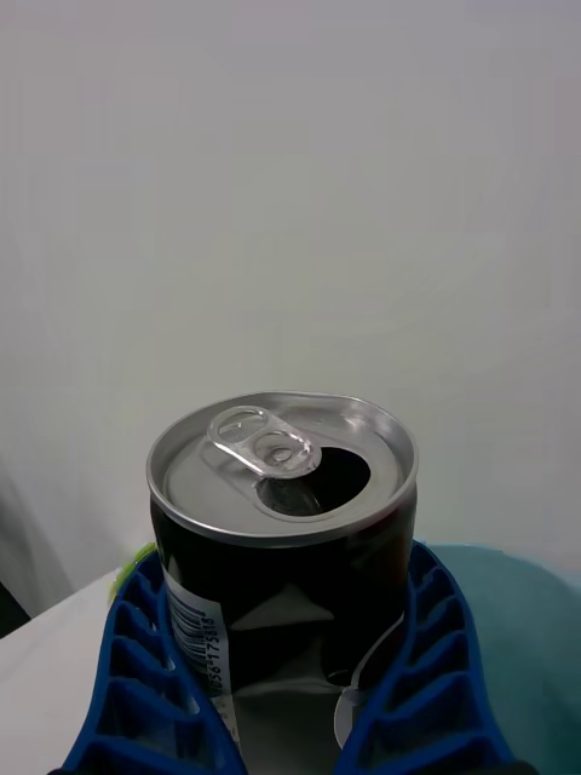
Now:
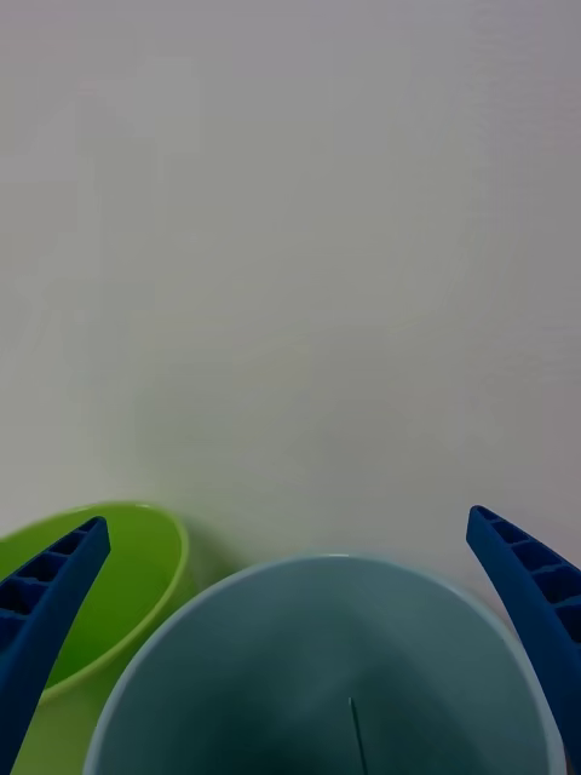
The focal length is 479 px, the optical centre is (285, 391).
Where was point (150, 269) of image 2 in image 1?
[290, 317]
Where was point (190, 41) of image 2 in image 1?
[325, 150]
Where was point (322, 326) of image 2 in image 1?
[433, 359]
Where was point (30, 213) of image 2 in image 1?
[195, 277]
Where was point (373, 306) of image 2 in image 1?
[476, 343]
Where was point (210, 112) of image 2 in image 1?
[340, 199]
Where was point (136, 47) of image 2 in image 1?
[283, 157]
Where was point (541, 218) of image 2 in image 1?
out of view
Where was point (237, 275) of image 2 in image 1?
[362, 321]
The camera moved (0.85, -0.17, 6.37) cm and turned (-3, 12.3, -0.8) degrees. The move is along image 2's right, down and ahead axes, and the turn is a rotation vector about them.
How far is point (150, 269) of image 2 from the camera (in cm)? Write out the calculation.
In image 1: (290, 317)
Lens distortion: small
With the camera's turn undone = (290, 317) rotated by (3, -12.3, 0.8) degrees = (187, 288)
Disparity in x = 187 − 150 = 37 px
Pixels from centre = 187 − 285 = -98 px
Depth = (focal length × move right − pixels from centre × move ahead) ÷ disparity = (479 × 0.85 − (-98) × 6.37) ÷ 37 = (407.15 − (-624.26)) ÷ 37 = 1031.41 ÷ 37 = 27.9 cm
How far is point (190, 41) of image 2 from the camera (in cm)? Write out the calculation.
In image 1: (325, 150)
Lens distortion: too large to triangulate
Depth by eye ≈ 21.1 cm
